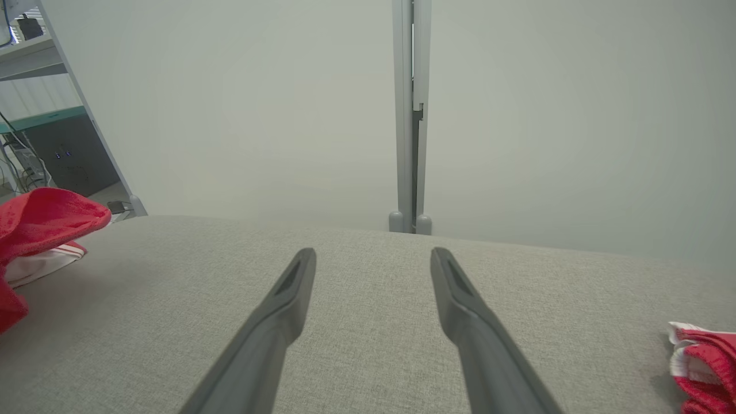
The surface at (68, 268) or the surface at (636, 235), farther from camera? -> the surface at (636, 235)
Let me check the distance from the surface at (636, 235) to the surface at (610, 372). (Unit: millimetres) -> 548 mm
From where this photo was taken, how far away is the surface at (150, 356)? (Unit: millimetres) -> 251 mm
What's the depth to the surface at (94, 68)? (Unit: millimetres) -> 787 mm
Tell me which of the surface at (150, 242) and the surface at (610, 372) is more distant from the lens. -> the surface at (150, 242)
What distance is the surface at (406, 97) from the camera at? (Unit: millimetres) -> 605 mm
